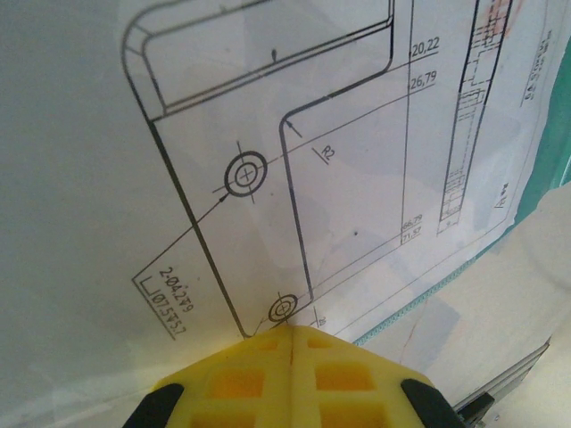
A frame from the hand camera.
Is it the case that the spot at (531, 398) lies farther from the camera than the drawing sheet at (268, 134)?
yes
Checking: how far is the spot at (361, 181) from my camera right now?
0.093 m
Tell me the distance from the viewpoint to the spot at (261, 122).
0.068 m
